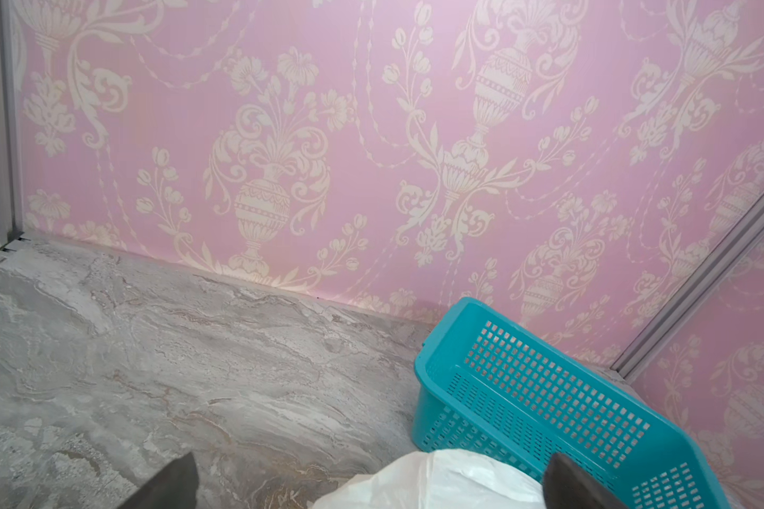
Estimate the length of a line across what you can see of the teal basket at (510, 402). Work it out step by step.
True span ≈ 38.2 cm
Opposite edges: (415, 360), (723, 492)
Span in the image = √((723 - 415)² + (492 - 360)²) = 335 px
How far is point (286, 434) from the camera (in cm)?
38.1
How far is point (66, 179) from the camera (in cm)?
48.8
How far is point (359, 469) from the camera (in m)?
0.380
